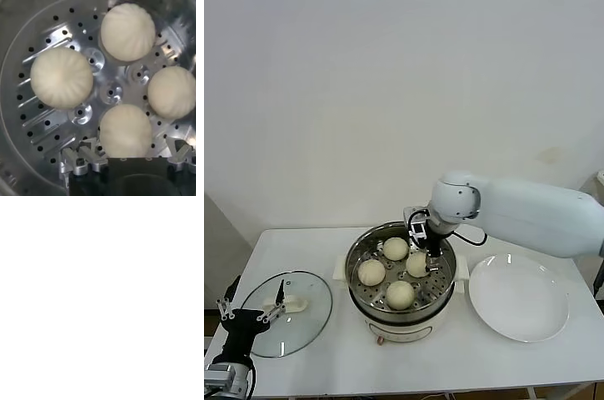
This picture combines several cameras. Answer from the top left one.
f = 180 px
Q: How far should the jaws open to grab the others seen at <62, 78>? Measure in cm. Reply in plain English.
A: Edge to edge, the others seen at <62, 78> span 7.1 centimeters.
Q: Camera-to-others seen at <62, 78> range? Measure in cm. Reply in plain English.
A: Looking through the camera, the others seen at <62, 78> are about 19.5 centimeters away.
